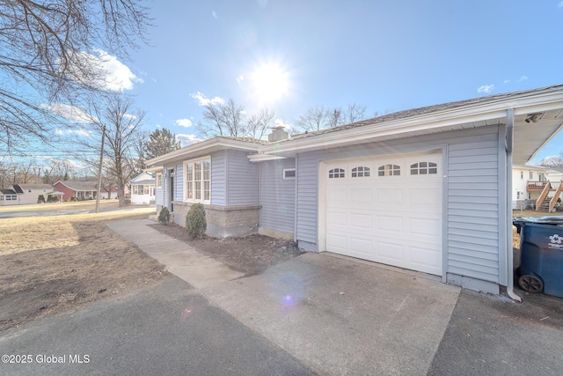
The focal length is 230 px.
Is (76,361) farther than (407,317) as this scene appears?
No

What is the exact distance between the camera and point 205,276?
4426 millimetres

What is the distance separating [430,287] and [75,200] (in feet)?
176

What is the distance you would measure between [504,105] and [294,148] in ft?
12.5

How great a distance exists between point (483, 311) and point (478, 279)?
739mm

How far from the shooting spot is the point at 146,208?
73.2 ft

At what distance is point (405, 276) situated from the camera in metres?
4.33

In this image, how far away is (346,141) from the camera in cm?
480

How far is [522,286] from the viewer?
12.0ft

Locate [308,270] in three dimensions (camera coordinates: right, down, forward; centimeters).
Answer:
(56, 172, 473)

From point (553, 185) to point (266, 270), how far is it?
35.4m

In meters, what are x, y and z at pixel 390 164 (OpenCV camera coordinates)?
(2.32, -0.51, 4.85)

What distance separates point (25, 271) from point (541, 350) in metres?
8.46

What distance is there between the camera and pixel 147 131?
3344cm

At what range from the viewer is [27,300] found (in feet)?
11.6

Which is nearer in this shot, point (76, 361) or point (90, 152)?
point (76, 361)

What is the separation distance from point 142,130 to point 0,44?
30182 millimetres

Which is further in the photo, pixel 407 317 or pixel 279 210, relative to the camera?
pixel 279 210

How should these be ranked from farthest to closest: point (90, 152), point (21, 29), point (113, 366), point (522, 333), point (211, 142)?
point (90, 152) → point (211, 142) → point (21, 29) → point (522, 333) → point (113, 366)

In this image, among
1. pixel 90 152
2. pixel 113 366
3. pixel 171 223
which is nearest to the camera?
pixel 113 366

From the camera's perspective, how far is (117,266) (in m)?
5.08

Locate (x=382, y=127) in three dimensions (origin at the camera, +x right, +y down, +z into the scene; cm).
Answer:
(186, -112, 419)

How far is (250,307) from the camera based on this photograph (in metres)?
3.24
